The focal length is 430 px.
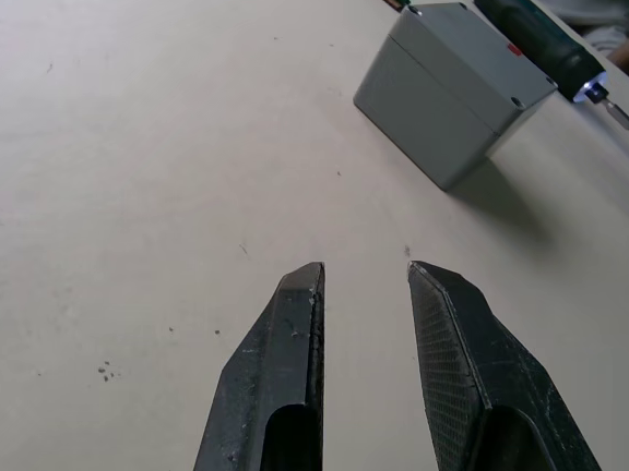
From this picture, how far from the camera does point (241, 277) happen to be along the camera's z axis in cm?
15.4

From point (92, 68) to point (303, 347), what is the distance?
17.4 centimetres

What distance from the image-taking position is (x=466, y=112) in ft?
0.681

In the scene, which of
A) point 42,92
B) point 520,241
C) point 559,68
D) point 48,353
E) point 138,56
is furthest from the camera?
point 559,68

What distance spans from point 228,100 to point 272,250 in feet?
0.277

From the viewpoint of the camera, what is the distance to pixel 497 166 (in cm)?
27.6

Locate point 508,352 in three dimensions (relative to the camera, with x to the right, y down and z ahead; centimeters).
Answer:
(2.9, 1.8, 6.4)

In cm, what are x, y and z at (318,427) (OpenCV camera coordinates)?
(0.1, 2.8, 6.1)

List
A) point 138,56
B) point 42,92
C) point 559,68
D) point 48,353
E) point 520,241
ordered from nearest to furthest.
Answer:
1. point 48,353
2. point 42,92
3. point 138,56
4. point 520,241
5. point 559,68

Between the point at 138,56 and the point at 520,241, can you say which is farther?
the point at 520,241

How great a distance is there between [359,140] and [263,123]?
5.6 cm

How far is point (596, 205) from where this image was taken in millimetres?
301

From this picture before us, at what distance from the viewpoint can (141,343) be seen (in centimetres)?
12.8

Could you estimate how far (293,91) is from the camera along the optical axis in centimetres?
23.3

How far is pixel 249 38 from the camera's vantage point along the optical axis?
0.803 feet

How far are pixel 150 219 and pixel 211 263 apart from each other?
27 millimetres

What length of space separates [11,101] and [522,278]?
23.8 centimetres

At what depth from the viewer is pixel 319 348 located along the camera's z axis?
6.8 centimetres

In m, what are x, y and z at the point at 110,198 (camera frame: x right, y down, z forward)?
(-0.071, -0.013, 0.152)

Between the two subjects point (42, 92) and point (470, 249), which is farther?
point (470, 249)

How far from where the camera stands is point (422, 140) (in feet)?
0.751

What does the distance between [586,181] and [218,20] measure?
0.284 m
